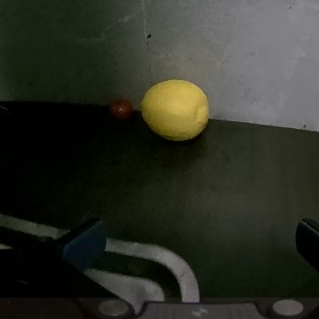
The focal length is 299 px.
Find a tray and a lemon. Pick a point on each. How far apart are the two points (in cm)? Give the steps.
Tray: at (158, 256), depth ≈ 17.5 cm
Lemon: at (175, 110), depth ≈ 22.1 cm
Offset across the image ≈ 9.6 cm
Depth offset = 22.1 - 17.5 = 4.6 cm
Total distance = √(offset across the image² + depth offset²) = √(9.6² + 4.6²) = 10.6 cm
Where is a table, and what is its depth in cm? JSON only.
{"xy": [279, 176], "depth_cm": 23.6}
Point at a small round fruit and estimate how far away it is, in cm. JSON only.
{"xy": [121, 109], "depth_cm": 27.3}
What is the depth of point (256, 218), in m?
0.212
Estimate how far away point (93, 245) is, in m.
0.115
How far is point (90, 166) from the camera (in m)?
0.242
